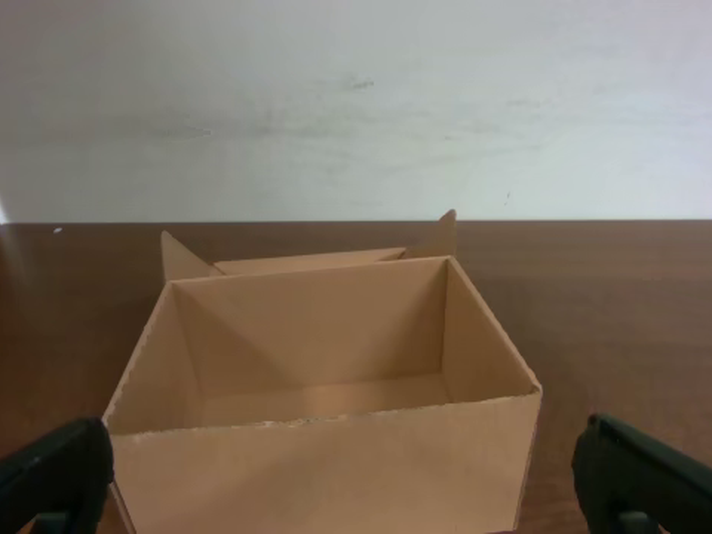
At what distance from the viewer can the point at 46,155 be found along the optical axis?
634 millimetres

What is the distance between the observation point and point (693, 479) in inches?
2.60

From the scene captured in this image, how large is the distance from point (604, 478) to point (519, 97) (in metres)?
0.54

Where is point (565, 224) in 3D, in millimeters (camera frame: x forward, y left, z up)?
(604, -263, 53)

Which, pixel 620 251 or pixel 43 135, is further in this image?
pixel 43 135

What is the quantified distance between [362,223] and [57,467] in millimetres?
569

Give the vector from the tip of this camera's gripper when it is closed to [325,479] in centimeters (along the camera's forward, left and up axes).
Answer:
(12.9, 1.3, -6.6)

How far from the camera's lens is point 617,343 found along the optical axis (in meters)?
0.40

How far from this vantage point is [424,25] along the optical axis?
524 millimetres

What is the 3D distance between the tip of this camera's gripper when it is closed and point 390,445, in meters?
0.13

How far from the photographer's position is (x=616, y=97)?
1.781ft

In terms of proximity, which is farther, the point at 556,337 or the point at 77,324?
the point at 77,324

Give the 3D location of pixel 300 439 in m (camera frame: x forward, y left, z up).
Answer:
(0.213, 0.025, -0.077)

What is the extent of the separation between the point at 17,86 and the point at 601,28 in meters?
0.69

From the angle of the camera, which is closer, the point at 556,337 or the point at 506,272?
the point at 556,337

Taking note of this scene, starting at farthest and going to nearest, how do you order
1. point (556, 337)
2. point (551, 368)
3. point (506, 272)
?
point (506, 272) > point (556, 337) > point (551, 368)

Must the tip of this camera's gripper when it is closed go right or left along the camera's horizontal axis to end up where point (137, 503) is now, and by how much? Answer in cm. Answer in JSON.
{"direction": "left", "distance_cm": 9.9}

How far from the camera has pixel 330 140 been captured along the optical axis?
59.4cm

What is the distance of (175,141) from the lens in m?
0.61

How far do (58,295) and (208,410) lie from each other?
27.0cm

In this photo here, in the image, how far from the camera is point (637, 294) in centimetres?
45.9

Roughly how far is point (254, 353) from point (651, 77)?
1.693 ft

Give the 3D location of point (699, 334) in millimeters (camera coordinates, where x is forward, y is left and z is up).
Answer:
(400, -286, -56)

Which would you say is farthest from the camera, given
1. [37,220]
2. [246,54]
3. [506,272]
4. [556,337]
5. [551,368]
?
[37,220]

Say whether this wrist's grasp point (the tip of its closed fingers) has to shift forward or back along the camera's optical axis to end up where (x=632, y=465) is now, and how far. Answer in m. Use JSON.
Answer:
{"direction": "back", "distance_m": 0.018}

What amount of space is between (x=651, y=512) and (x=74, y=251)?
664mm

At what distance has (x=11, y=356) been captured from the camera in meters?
0.41
